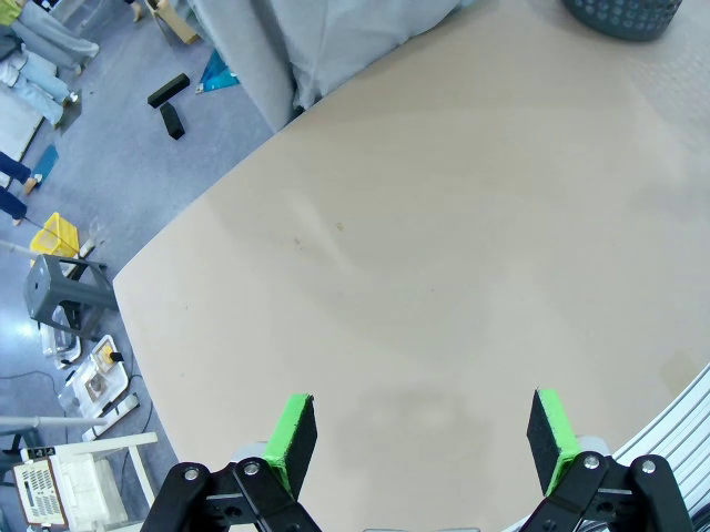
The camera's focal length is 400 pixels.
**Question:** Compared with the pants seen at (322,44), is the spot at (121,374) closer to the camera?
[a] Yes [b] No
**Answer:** b

